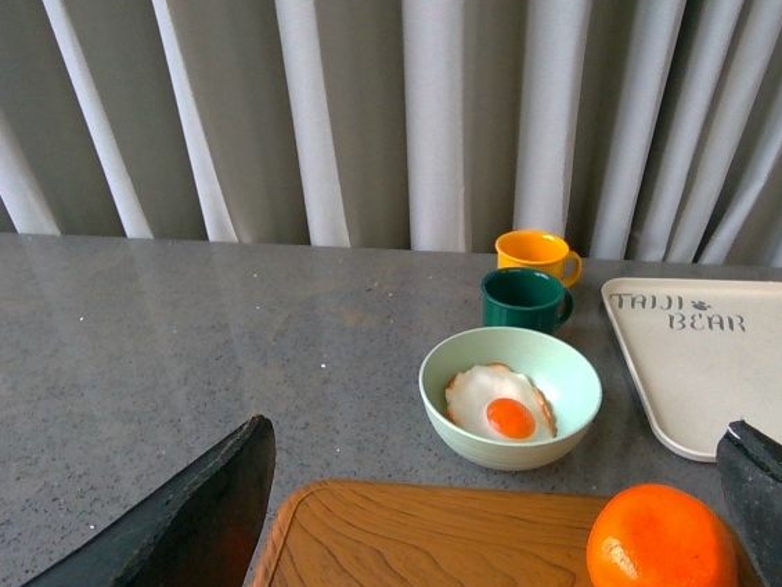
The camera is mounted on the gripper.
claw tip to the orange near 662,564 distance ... 21.2cm
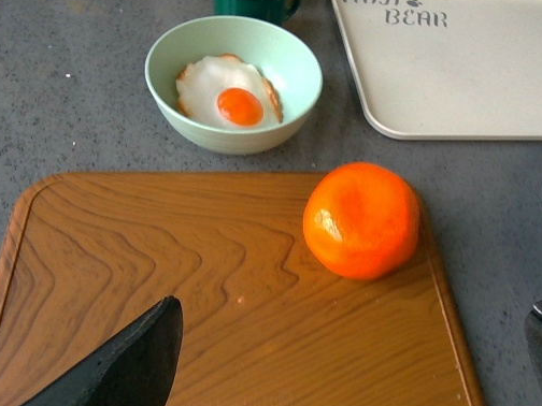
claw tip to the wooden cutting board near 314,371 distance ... 16.7cm
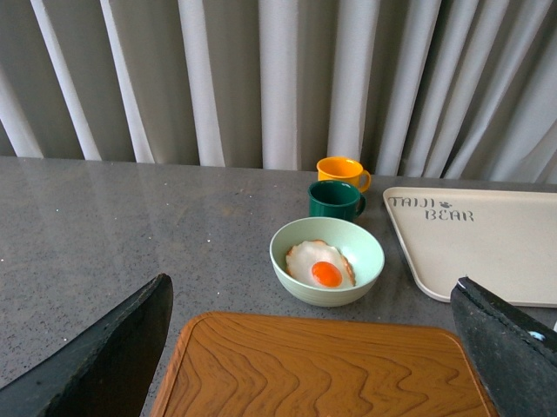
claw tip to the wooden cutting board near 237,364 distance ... 25.1cm
